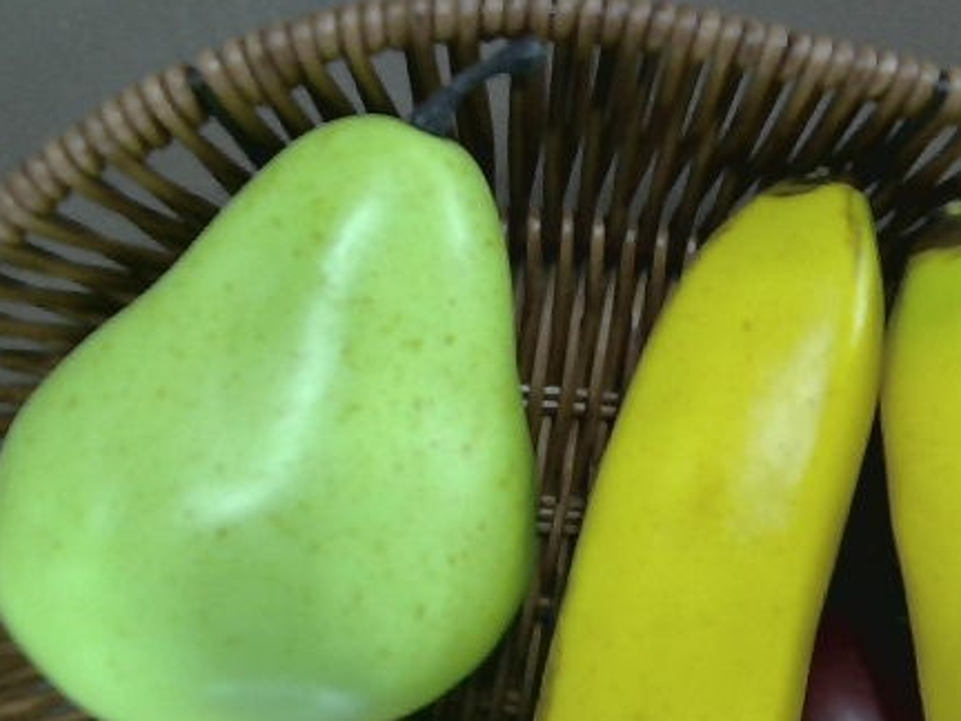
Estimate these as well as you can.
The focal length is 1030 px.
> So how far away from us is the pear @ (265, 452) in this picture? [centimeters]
The depth is 12.6 centimeters.
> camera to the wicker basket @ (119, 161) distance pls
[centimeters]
Around 14.2 centimeters.
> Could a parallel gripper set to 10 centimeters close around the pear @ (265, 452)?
Yes.
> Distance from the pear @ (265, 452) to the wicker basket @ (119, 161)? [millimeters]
Roughly 49 millimeters in a straight line.
